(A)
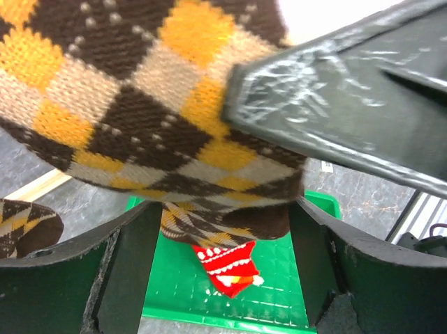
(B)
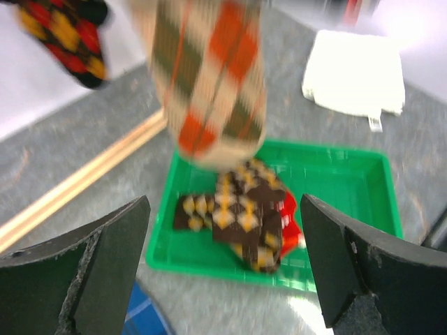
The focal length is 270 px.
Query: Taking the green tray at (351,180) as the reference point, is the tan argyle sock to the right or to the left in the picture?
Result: left
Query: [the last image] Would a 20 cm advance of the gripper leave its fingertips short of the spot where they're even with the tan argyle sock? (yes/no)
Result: no
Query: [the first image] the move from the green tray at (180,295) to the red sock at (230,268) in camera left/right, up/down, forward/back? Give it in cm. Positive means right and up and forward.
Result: 7.9, 3.9, 1.1
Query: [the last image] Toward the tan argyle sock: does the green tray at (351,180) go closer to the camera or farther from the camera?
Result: closer
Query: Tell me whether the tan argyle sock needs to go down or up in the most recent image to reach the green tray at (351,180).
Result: down
